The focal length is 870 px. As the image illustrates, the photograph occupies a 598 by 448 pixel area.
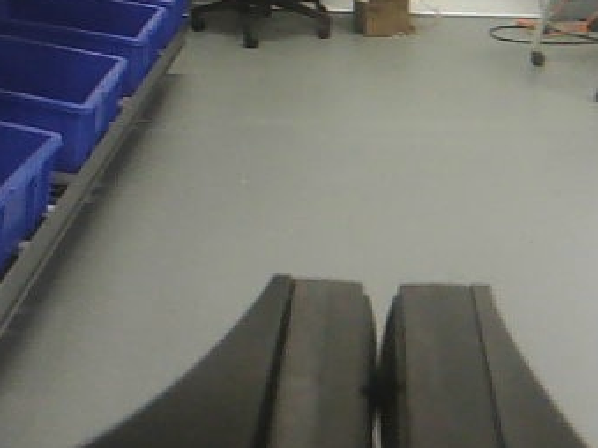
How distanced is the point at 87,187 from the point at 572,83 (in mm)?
1827

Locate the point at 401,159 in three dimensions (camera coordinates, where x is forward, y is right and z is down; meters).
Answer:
(2.453, 0.290, -0.182)

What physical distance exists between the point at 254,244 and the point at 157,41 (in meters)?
0.81

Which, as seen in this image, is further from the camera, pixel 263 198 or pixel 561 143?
pixel 561 143

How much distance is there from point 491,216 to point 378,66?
1235 mm

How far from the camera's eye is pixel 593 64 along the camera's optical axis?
3.19m

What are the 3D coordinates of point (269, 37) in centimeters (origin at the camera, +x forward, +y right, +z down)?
(358.7, -12.7, -77.4)

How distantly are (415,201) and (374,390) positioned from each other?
2.12 meters

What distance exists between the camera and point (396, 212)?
2.16 meters

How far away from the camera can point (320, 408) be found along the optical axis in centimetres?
9.8

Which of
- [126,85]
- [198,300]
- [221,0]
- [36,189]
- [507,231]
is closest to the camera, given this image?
[36,189]

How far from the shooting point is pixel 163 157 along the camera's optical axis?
8.222 ft

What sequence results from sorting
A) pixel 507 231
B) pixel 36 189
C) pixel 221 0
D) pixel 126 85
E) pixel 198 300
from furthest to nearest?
pixel 221 0 → pixel 126 85 → pixel 507 231 → pixel 198 300 → pixel 36 189

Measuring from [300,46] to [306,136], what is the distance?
0.97 meters

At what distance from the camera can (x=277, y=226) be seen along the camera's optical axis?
2.11 metres

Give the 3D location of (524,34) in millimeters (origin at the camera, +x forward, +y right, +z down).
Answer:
(3555, 947, -793)

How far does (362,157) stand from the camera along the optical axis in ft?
8.11

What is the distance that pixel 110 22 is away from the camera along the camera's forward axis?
2547mm

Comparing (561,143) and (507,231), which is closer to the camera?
(507,231)

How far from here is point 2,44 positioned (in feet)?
6.91

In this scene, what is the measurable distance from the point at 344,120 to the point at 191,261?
0.93 metres

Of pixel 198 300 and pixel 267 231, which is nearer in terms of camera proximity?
pixel 198 300

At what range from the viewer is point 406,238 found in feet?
6.73
